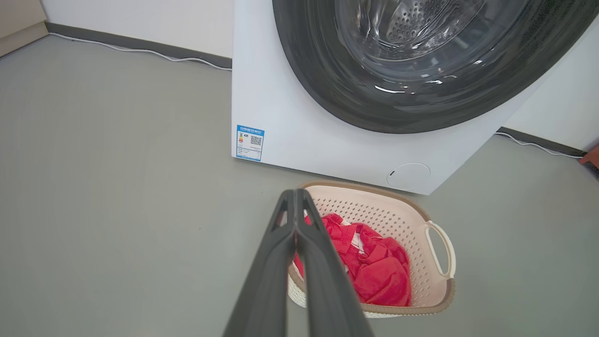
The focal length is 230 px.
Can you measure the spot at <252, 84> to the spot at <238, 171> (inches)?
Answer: ~8 inches
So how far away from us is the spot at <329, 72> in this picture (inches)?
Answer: ~15 inches
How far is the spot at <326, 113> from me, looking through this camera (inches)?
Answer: ~18 inches
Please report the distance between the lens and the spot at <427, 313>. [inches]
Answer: ~13 inches
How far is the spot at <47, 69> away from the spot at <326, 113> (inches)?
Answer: ~30 inches
